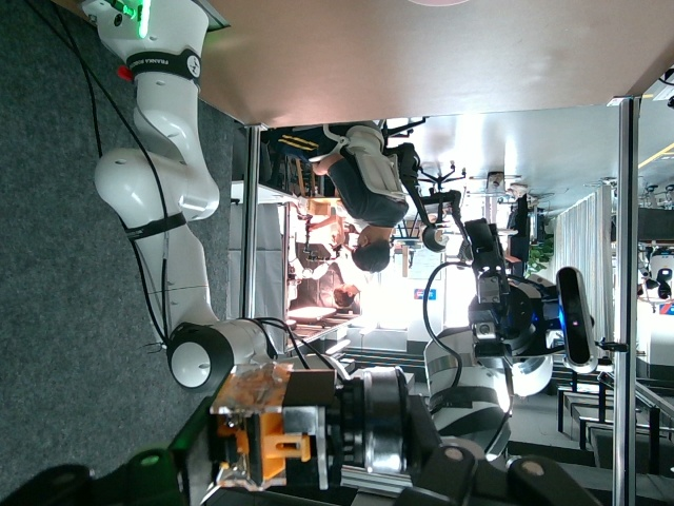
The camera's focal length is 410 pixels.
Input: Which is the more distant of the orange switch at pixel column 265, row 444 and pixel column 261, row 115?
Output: I think pixel column 261, row 115.
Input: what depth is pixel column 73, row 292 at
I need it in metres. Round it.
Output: Its depth is about 0.86 m.
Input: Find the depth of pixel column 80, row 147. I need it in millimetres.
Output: That's 873 mm.
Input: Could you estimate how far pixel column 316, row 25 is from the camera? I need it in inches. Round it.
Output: Somewhere near 33 in.
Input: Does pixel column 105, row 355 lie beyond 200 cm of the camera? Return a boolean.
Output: False
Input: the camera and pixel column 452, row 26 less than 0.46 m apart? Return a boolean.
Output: False
